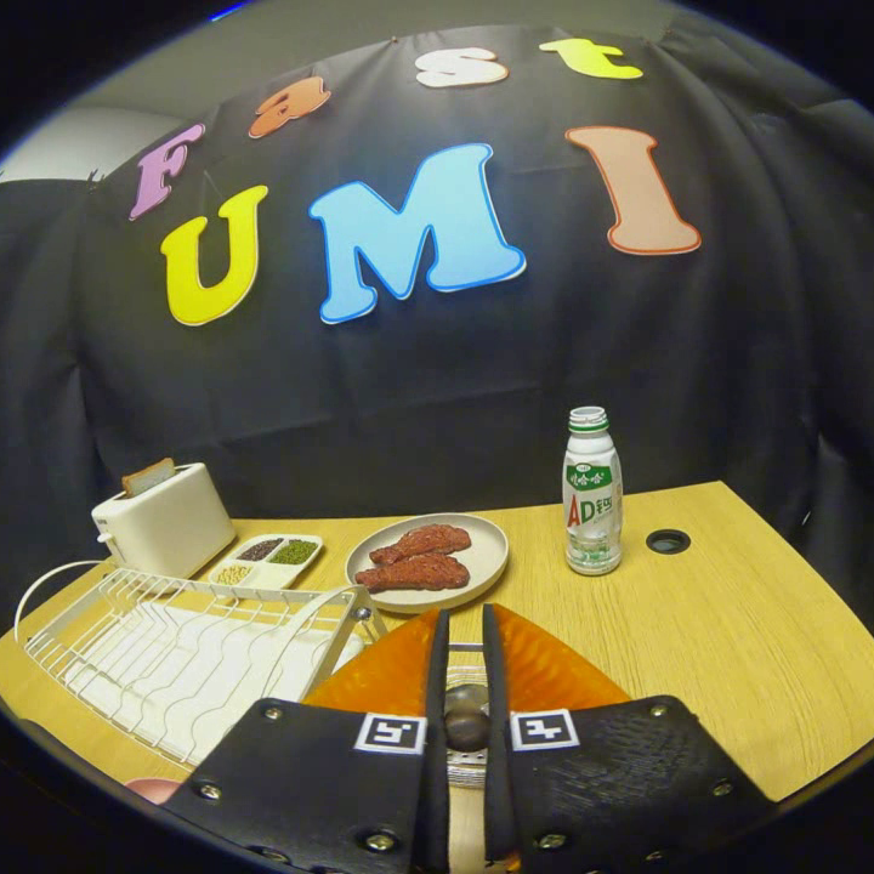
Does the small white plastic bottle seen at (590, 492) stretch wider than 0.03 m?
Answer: Yes.
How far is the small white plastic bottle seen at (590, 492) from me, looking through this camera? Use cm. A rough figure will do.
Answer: About 36 cm.
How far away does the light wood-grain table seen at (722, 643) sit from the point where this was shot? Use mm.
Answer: About 248 mm.
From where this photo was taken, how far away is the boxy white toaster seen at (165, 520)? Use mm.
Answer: About 453 mm.
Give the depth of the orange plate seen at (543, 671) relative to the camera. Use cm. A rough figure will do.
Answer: About 9 cm.
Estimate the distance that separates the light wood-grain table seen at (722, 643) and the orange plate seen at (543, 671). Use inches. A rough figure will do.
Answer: About 11 in.
